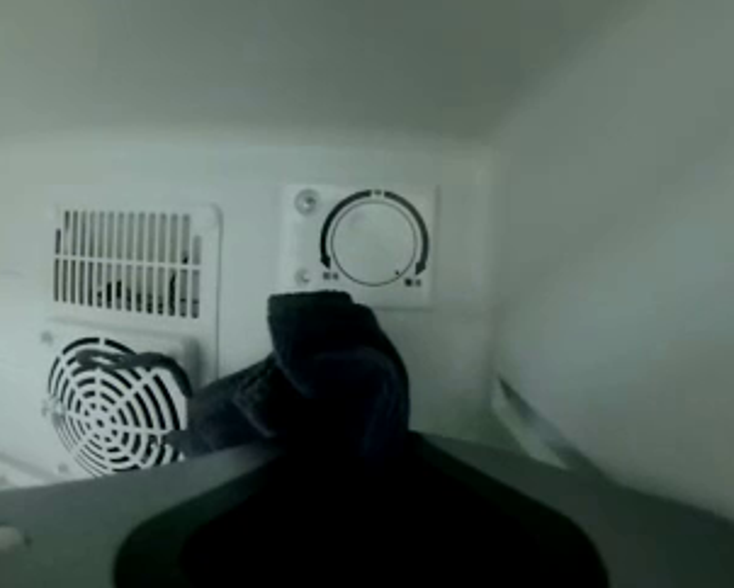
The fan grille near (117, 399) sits 153 mm from the camera.
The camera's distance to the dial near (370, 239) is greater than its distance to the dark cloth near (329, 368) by 47 mm.
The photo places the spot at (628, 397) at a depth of 66 mm.
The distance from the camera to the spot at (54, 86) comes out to 97 mm.
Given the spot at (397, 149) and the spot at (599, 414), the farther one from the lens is the spot at (397, 149).
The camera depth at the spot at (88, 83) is 99 mm.
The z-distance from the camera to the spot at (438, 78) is 96 mm.
